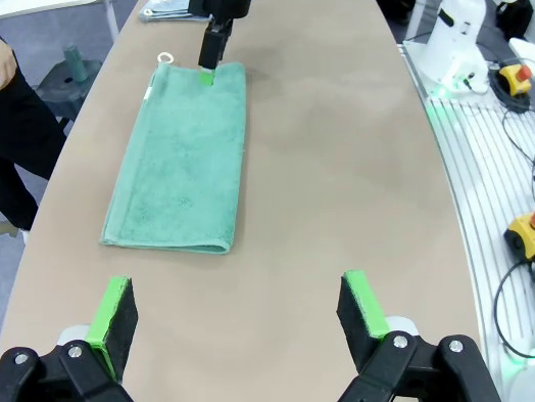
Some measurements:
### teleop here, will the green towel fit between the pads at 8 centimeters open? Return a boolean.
false

